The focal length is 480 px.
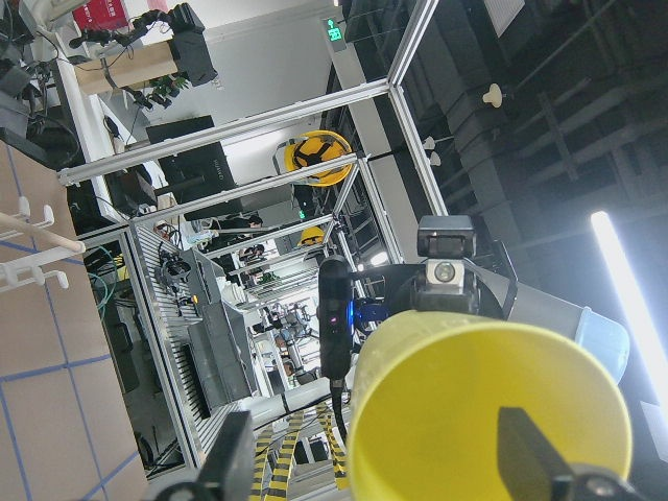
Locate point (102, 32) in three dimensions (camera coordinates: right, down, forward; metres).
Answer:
(-0.902, -0.847, 1.861)

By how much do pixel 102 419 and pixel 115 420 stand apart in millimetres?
61

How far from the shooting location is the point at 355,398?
170mm

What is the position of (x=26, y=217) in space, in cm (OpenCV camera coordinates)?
(-42.0, -4.7, 65.4)

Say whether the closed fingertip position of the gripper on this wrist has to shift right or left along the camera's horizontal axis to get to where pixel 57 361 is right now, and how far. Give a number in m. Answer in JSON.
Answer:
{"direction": "left", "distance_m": 0.545}

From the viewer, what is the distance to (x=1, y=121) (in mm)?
1001

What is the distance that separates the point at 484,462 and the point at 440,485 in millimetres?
20

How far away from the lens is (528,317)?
0.410 metres

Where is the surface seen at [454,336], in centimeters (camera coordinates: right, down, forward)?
(4.3, 3.1, 17.6)

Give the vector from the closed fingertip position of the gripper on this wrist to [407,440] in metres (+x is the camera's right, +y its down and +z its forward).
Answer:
(0.016, 0.018, 0.032)

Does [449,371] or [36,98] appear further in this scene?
[36,98]

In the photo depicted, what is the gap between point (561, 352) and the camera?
0.552 feet

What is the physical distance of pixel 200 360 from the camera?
1.907m

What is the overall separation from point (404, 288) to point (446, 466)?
13.2 cm

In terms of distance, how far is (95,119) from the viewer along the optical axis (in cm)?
203.5

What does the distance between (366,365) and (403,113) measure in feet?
3.982

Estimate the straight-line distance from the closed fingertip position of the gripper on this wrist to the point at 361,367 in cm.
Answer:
3.2

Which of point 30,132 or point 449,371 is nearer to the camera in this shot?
point 449,371

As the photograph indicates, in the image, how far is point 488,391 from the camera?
192mm

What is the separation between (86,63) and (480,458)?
228.9cm

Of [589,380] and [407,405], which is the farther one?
[407,405]

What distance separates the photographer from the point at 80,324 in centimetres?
107.4

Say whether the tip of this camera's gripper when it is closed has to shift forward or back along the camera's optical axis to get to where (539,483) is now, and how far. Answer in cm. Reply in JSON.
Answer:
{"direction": "back", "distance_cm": 4.2}

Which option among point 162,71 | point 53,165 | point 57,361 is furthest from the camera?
point 162,71

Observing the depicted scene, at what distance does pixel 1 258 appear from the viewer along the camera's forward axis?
0.837 metres

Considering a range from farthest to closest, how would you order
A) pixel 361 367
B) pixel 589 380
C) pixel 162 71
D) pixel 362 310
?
pixel 162 71 > pixel 362 310 > pixel 361 367 > pixel 589 380

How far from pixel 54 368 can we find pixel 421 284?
35.66 inches
